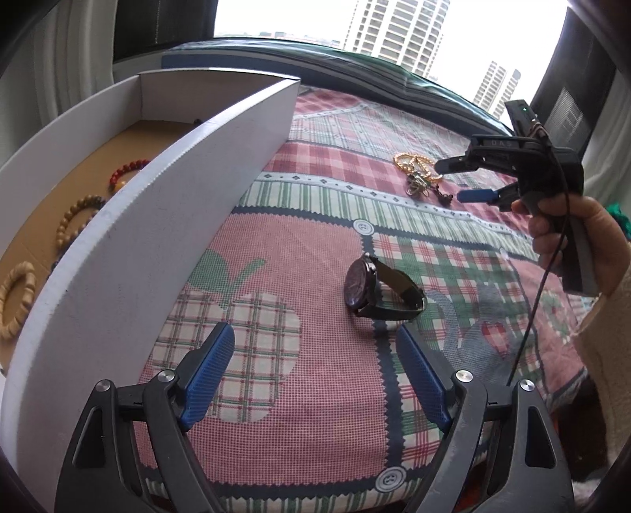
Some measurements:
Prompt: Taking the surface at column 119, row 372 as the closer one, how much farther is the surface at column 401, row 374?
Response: 6.6 centimetres

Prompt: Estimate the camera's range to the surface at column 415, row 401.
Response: 14.7 centimetres

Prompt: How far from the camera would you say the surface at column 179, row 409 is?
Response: 6.0 centimetres

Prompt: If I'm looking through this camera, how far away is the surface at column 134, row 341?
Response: 11.1 centimetres

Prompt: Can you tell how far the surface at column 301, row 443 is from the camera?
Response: 12.1 centimetres

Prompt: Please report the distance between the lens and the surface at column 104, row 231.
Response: 7.3 centimetres

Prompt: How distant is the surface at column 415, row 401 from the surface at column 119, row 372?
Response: 19.8 centimetres

